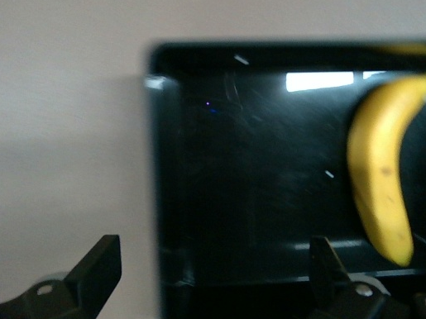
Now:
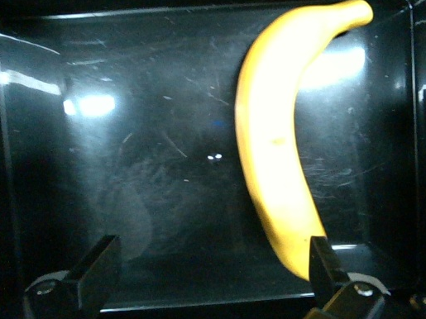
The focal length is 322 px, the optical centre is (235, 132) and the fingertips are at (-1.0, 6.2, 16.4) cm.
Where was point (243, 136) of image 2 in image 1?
[360, 167]
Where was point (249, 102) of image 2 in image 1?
[370, 146]
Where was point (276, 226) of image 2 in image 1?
[382, 229]
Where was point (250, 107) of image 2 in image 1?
[371, 149]
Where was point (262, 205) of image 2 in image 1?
[374, 213]
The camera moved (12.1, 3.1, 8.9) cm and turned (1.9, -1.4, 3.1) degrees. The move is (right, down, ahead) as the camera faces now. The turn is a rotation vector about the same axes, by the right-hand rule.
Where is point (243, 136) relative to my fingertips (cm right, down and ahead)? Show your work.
In image 1: (360, 167)
Lens distortion: small
Without the rotation = (360, 167) rotated by (-1.9, 1.4, -3.1) degrees = (372, 171)
Shift in x = 372 - 243 = 129 px
Pixels from centre = 372 - 235 = 137 px
Depth = (focal length · move right - pixels from centre · move ahead) / shift = (322 · 12.1 - 137 · 8.9) / 129 = (3896.2 - 1219.3) / 129 = 2676.9 / 129 = 20.8 cm
Right of the camera = (x - centre x) · depth / focal length = (243 - 235) · 20.8 / 322 = 0.5 cm
Down from the camera = (y - centre y) · depth / focal length = (136 - 132) · 20.8 / 322 = 0.3 cm
From the fingertips = (right, down, depth) - fingertips = (0.5, 0.3, 20.8) - (-1.0, 6.2, 16.4) = (1.5, -5.9, 4.4) cm
Would closing now pinch that exact spot? no
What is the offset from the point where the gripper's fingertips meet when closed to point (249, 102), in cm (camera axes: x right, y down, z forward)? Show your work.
In image 1: (370, 146)
Lens distortion: small
Without the rotation = (370, 146) rotated by (-1.9, 1.4, -3.1) degrees = (380, 149)
Shift in x = 380 - 249 = 131 px
Pixels from centre = 380 - 235 = 145 px
Depth = (focal length · move right - pixels from centre · move ahead) / shift = (322 · 12.1 - 145 · 8.9) / 131 = (3896.2 - 1290.5) / 131 = 2605.7 / 131 = 19.9 cm
Right of the camera = (x - centre x) · depth / focal length = (249 - 235) · 19.9 / 322 = 0.9 cm
Down from the camera = (y - centre y) · depth / focal length = (102 - 132) · 19.9 / 322 = -1.9 cm
From the fingertips = (right, down, depth) - fingertips = (0.9, -1.9, 19.9) - (-1.0, 6.2, 16.4) = (1.9, -8.1, 3.5) cm
Would closing now pinch that exact spot? no
